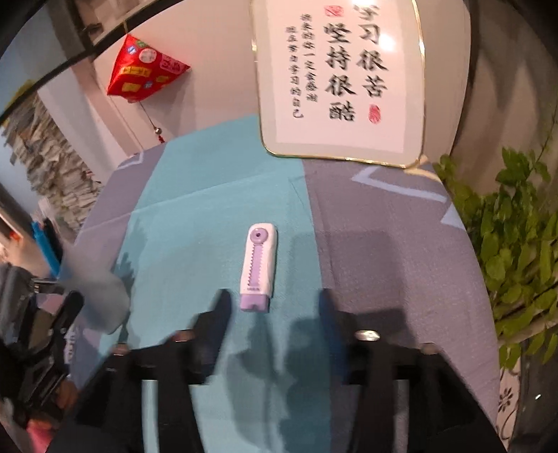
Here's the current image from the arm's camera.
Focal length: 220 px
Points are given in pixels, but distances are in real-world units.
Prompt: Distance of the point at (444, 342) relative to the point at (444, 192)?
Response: Roughly 15 centimeters.

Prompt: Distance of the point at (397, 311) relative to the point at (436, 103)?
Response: Roughly 65 centimeters.

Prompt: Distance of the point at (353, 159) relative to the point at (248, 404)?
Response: Roughly 26 centimeters.

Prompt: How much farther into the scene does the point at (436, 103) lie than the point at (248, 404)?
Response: Roughly 33 centimeters.

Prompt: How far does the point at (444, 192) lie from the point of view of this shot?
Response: Roughly 19 centimeters.

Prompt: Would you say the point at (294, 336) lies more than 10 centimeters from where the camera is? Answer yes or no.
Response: Yes.

